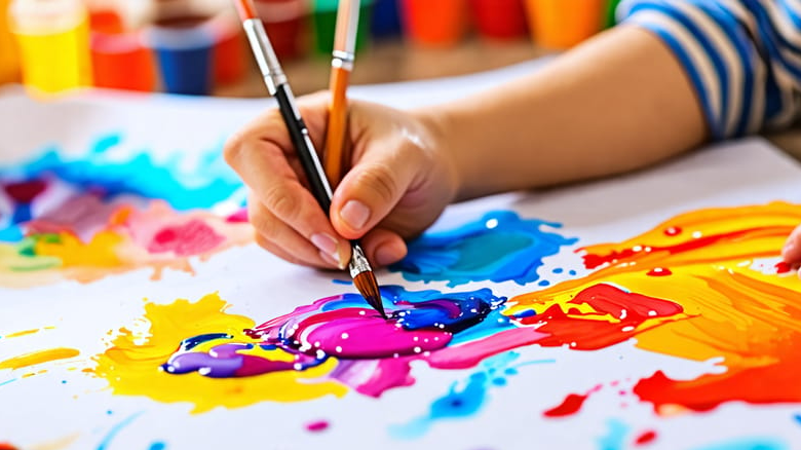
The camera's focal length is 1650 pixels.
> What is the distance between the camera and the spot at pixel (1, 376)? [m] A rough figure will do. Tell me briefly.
Depth: 0.88 m.
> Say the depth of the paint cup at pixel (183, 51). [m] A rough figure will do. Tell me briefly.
The depth is 1.33 m.
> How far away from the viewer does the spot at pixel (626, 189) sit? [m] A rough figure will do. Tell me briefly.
Looks like 1.05 m.
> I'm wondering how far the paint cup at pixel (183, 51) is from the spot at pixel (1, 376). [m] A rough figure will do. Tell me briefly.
About 0.51 m.
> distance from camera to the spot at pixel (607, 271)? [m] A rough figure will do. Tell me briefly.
0.94 m, roughly.
